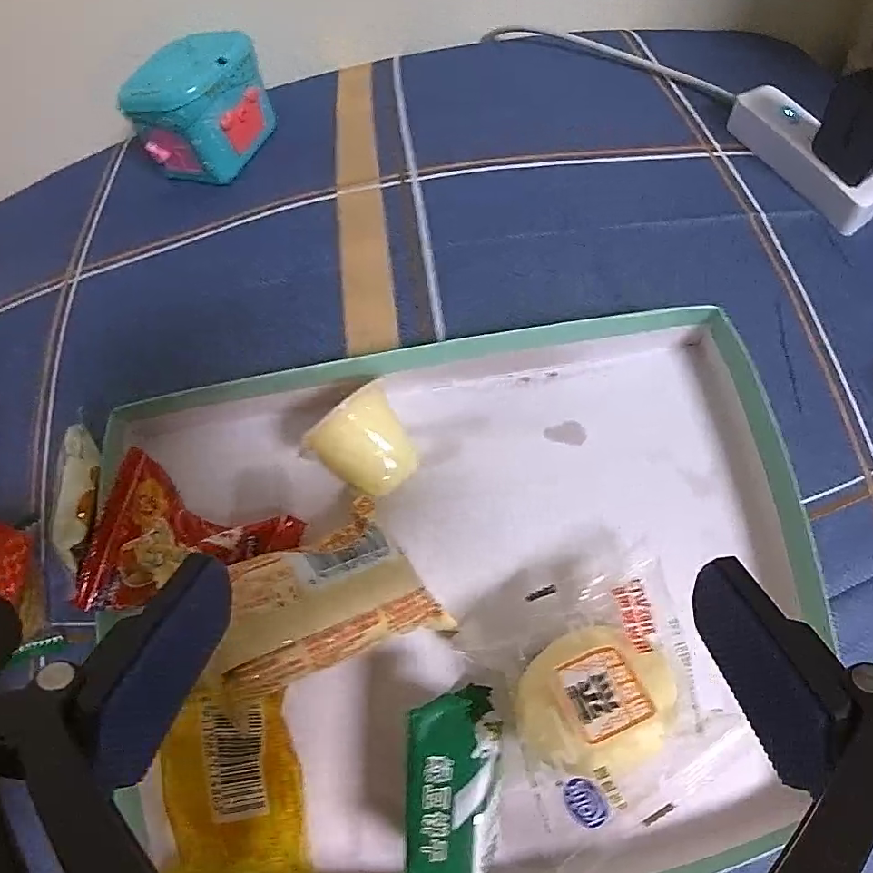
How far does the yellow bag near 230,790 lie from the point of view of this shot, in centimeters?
15.0 centimeters

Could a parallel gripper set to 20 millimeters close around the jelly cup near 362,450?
no

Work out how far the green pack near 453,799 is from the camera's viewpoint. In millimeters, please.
146 millimeters

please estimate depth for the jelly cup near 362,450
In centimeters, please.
21.7 centimeters

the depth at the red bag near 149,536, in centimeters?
18.8 centimeters

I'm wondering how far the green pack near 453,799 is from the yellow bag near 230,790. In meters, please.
0.080 meters

